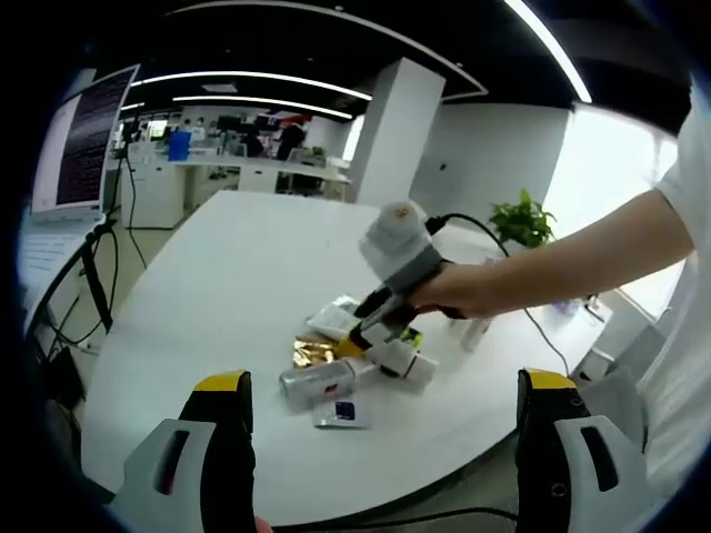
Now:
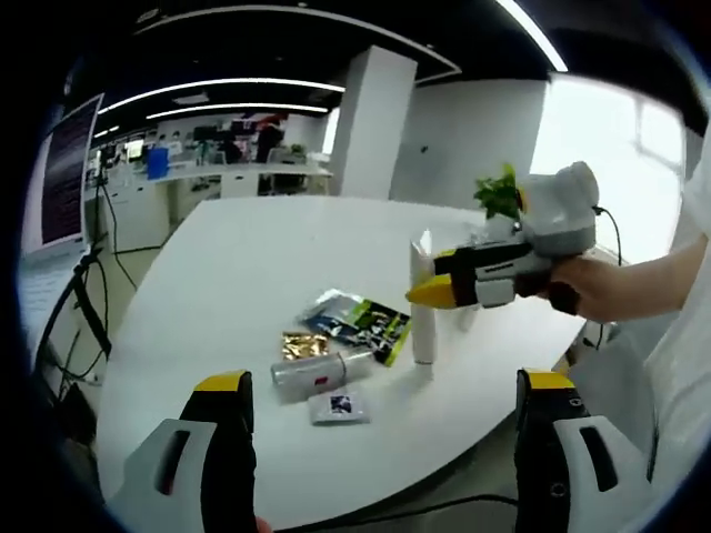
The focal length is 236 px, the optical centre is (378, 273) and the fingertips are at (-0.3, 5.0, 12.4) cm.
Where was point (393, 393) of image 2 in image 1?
[397, 404]
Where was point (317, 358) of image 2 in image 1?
[326, 365]
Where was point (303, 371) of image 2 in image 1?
[313, 379]
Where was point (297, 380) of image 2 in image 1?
[306, 388]
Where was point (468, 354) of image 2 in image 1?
[472, 375]
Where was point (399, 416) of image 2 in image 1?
[401, 426]
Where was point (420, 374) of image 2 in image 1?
[424, 390]
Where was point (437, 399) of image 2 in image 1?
[439, 413]
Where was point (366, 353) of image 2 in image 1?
[374, 364]
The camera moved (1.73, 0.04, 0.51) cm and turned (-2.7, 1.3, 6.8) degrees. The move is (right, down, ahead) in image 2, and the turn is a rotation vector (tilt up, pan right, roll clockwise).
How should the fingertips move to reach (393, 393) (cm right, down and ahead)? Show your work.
Match in image 1: (397, 404)
Lens distortion: too large to triangulate
Depth by eye ~ 25.5 cm
Right of the camera ~ 1.9 cm
Down from the camera ~ 14.3 cm
From the fingertips = (right, down, depth) - fingertips = (1.9, 14.3, 25.5) - (-0.3, 5.0, 12.4) = (2.2, 9.3, 13.1) cm
Between the fingers? no
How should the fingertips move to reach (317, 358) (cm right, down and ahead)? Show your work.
Match in image 1: (326, 365)
Lens distortion: too large to triangulate
Depth by eye ~ 24.7 cm
Right of the camera ~ -6.9 cm
Down from the camera ~ 9.5 cm
From the fingertips = (right, down, depth) - fingertips = (-6.9, 9.5, 24.7) - (-0.3, 5.0, 12.4) = (-6.6, 4.5, 12.3) cm
Between the fingers? no
